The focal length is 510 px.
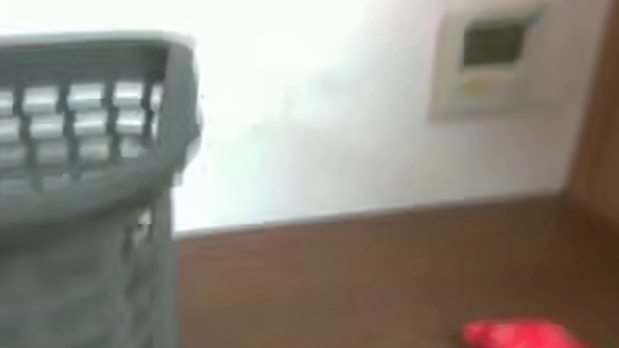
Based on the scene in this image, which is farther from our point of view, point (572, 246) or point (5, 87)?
point (572, 246)

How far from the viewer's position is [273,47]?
591mm

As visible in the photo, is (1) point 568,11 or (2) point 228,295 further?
(1) point 568,11

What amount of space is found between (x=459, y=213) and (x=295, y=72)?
303 millimetres

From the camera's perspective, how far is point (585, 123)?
729 mm

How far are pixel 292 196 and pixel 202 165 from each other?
0.419 feet

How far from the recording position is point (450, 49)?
643 mm

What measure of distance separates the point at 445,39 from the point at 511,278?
288 millimetres

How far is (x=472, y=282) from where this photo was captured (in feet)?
1.887

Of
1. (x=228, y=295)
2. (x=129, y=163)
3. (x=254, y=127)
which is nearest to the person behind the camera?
(x=129, y=163)

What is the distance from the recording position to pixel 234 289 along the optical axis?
0.551m

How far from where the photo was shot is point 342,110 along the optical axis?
64.5 cm

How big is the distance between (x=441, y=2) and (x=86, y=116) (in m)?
0.420

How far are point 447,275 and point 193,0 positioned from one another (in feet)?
1.356

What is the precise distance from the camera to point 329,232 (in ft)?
2.179

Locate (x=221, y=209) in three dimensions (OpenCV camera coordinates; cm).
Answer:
(-11.7, 4.7, 66.5)

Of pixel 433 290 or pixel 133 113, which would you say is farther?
pixel 433 290

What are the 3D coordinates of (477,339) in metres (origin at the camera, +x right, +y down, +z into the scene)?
(0.146, 0.145, 0.454)

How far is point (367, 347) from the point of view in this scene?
47.7 cm

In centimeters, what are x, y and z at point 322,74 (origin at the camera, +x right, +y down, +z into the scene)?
(1.3, -11.8, 61.9)

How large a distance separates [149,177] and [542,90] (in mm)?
641

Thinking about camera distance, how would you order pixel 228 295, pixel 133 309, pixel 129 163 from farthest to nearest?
pixel 228 295 > pixel 133 309 > pixel 129 163

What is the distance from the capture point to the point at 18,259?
17.3cm
